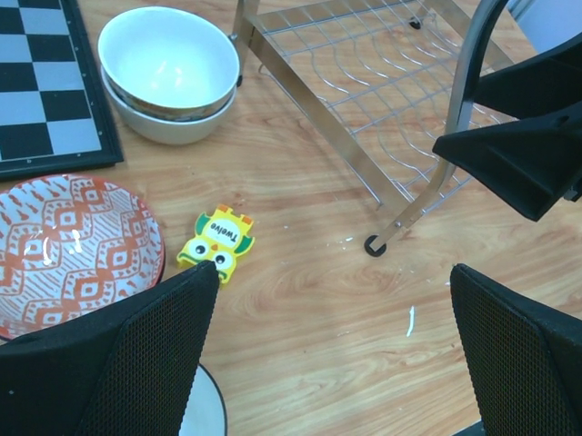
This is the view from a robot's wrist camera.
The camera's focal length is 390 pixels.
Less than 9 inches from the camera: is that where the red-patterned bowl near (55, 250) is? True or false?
False

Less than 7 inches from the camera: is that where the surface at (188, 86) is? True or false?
False

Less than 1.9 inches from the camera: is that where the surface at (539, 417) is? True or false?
False

